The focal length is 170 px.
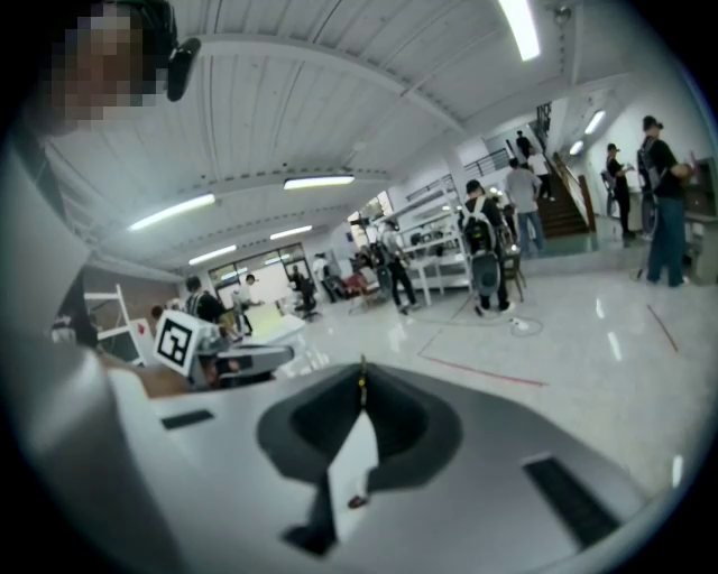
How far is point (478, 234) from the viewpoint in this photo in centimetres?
155.8

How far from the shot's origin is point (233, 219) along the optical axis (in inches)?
117.73

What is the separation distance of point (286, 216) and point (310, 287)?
2.042 m

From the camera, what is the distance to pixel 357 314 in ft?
12.117

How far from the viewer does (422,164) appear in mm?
2955

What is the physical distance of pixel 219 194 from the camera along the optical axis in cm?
178.9

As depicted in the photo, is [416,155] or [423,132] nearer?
[423,132]

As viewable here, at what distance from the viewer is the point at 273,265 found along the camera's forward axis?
4.997 metres

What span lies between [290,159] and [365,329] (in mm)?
2963

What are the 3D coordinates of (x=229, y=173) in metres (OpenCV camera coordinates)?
(-1.877, -1.525, 1.720)

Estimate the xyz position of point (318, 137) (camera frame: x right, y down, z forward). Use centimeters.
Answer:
(-62.5, -196.9, 181.6)

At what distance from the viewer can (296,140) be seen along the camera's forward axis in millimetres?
1727

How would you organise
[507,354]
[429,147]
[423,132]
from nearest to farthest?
[507,354] < [423,132] < [429,147]

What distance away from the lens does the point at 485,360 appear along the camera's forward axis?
121.3cm

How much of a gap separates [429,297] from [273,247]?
4.717 meters

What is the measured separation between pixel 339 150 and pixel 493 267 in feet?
8.973

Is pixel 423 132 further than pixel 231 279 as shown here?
No
